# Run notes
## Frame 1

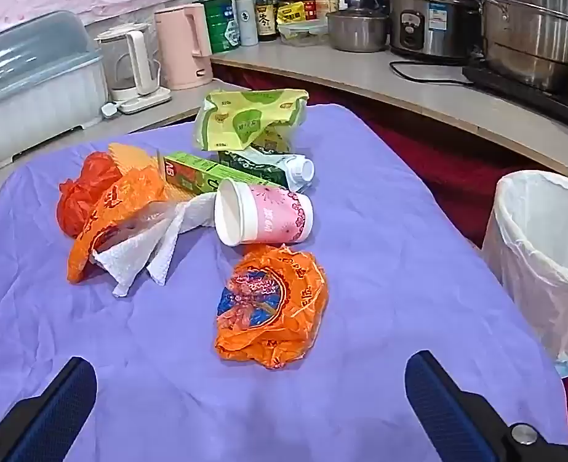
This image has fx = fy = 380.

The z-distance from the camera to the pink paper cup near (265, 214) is 35 centimeters.
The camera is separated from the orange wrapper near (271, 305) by 32 centimeters.
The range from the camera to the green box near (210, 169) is 44 centimeters.
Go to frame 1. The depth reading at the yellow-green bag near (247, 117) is 48 centimeters.
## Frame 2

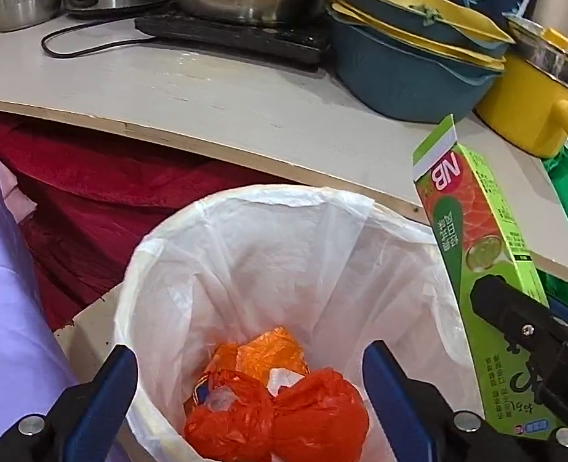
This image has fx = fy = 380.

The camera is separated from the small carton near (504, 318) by 13 centimeters.
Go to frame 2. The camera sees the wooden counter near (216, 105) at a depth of 38 centimeters.
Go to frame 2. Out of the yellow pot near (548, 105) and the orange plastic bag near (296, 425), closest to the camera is the orange plastic bag.
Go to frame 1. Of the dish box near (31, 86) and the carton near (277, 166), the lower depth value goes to the carton.
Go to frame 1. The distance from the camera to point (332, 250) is 39 centimeters.
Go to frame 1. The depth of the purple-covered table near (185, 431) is 24 centimeters.
